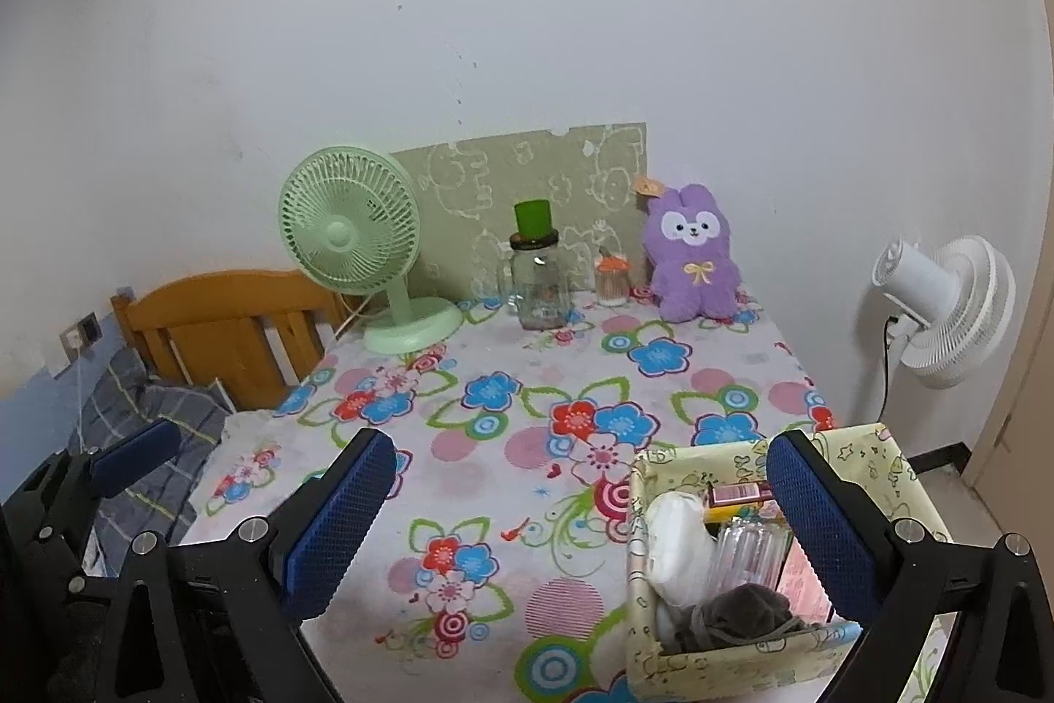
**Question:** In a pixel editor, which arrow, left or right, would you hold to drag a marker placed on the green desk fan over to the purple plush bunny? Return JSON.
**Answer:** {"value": "right"}

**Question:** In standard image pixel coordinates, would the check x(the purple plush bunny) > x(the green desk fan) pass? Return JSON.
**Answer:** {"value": "yes"}

